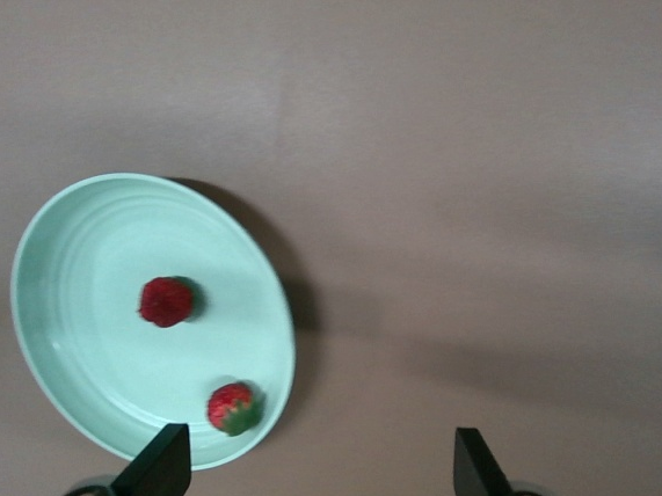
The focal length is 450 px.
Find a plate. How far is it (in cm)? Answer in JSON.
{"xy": [68, 383], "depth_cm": 31.9}
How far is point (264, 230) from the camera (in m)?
0.276
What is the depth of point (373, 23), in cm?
23.5
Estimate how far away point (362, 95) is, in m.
0.245
